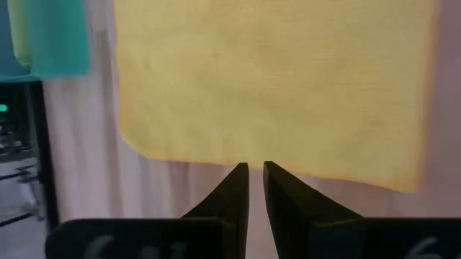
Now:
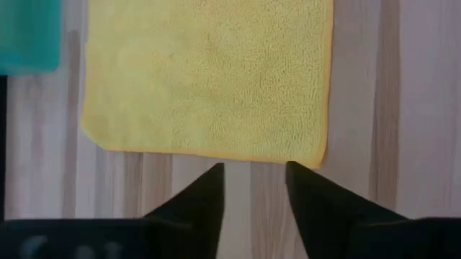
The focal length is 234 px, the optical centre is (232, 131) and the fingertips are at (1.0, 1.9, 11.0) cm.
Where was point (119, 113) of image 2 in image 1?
[159, 120]
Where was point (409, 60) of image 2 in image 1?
out of view
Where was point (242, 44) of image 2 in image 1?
[304, 40]
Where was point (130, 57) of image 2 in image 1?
[167, 59]
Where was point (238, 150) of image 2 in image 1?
[304, 163]
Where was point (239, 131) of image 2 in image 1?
[305, 141]
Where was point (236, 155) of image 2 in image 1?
[302, 169]
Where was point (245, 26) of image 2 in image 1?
[307, 17]
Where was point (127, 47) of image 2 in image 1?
[162, 48]
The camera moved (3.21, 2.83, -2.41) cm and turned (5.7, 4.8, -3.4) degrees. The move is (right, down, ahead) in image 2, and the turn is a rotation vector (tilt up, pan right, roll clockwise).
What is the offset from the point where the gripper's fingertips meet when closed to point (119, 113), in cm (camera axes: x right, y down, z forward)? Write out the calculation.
Match in image 1: (159, 120)
Lens distortion: small
With the camera's turn undone = (159, 120) rotated by (-5.7, -4.8, 3.4) degrees = (137, 138)
Shift in y = 138 − 113 = 25 px
Pixels from centre = 138 − 131 = 7 px
Depth = (focal length × move down − pixels from centre × move ahead) ÷ shift = (234 × 2.83 − 7 × (-2.41)) ÷ 25 = (662.22 − (-16.87)) ÷ 25 = 679.09 ÷ 25 = 27.2 cm
Right of the camera ≈ -13.3 cm
Down from the camera ≈ -2.2 cm
Offset = (right, down, depth) − fingertips = (-13.3, -2.2, 27.2) − (1.0, 1.9, 11.0) = (-14.3, -4.1, 16.2) cm
Would closing now pinch that exact spot? no
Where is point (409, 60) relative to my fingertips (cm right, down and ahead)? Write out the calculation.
Match in image 1: out of view, so can't triangulate
Depth ≈ 14.5 cm
Right of the camera ≈ 11.1 cm
Down from the camera ≈ -4.5 cm
Offset = (right, down, depth) − fingertips = (11.1, -4.5, 14.5) − (1.0, 1.9, 11.0) = (10.1, -6.4, 3.5) cm
Would closing now pinch that exact spot? no
